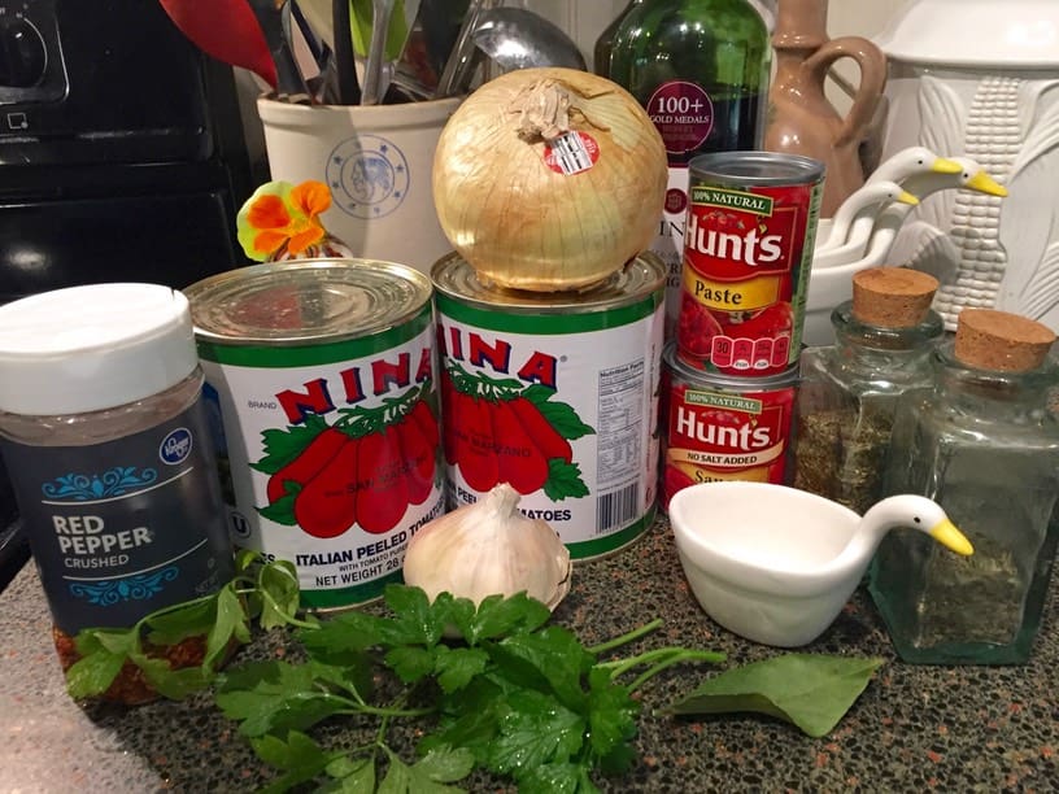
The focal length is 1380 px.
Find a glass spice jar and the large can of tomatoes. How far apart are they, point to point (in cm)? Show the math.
Glass spice jar: pixel (862, 384), depth ≈ 59.0 cm
Large can of tomatoes: pixel (323, 415), depth ≈ 53.9 cm
Offset in the image plane ≈ 22.2 cm
Depth offset = 59.0 − 53.9 = 5.1 cm
Distance = √(offset in the image plane² + depth offset²) = √(22.2² + 5.1²) = 22.8 cm
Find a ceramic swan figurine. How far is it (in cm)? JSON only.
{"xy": [901, 212], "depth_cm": 67.3}
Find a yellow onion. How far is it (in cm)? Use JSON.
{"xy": [535, 192], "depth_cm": 54.2}
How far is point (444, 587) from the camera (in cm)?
54.8
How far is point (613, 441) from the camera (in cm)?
58.5
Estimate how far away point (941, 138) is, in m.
0.688
